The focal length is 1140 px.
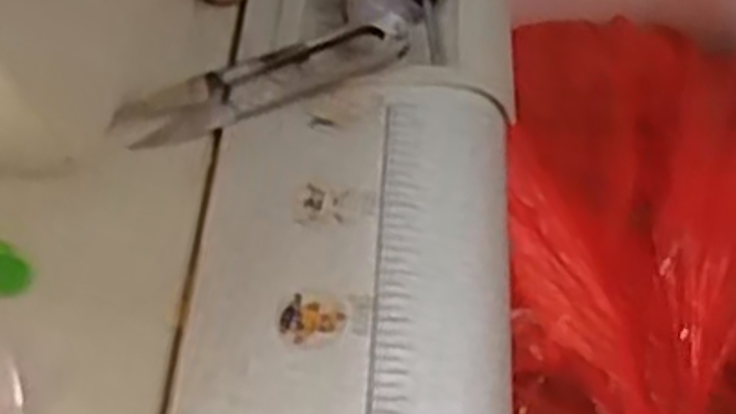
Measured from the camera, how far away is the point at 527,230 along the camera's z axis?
95.6 centimetres

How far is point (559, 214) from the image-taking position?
0.962 m

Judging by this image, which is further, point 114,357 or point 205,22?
point 205,22

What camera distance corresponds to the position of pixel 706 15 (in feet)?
4.023

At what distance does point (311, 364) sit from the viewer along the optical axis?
0.389 meters

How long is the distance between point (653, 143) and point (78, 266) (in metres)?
0.716

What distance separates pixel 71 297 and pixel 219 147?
80 mm

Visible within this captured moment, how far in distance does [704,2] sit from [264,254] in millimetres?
923

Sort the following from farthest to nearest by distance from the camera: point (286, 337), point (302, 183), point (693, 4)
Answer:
point (693, 4) → point (302, 183) → point (286, 337)

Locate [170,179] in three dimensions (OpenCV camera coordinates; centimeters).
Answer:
(-7.5, -1.1, 44.6)

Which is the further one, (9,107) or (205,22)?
(205,22)

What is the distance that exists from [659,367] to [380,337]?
55.7 cm

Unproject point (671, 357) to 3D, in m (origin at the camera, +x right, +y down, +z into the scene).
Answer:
(0.242, 0.120, 0.890)

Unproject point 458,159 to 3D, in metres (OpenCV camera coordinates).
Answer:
(0.036, -0.019, 0.448)

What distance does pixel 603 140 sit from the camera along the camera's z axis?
3.402 feet

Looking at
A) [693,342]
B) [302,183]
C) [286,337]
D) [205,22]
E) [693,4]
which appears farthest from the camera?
[693,4]

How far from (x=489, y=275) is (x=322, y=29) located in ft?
0.503

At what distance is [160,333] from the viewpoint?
405 millimetres

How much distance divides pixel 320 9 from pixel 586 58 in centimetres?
64.0

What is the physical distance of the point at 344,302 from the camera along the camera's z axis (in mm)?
405

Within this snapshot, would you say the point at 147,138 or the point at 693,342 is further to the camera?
the point at 693,342

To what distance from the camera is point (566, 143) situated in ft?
3.379

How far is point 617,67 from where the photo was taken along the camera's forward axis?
43.14 inches
